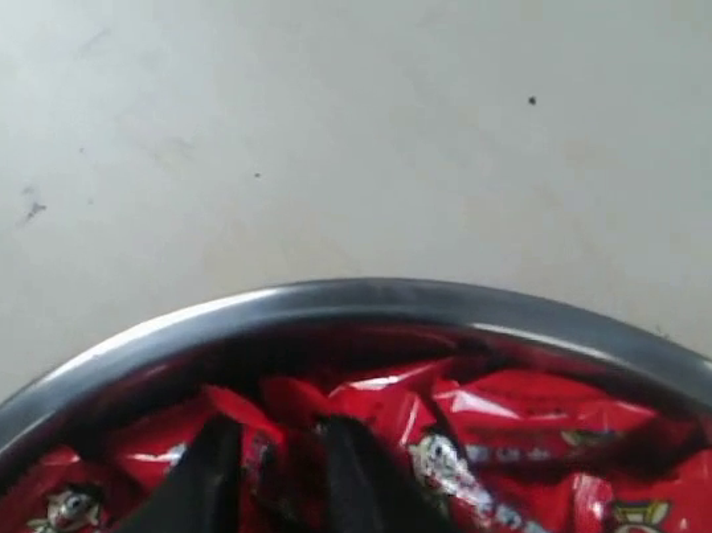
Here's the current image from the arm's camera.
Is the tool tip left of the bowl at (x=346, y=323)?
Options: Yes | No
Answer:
Yes
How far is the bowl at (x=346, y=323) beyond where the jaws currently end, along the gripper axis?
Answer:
0.8cm.
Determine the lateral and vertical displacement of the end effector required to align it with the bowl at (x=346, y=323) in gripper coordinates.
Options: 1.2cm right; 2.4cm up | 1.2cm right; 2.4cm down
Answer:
1.2cm right; 2.4cm up
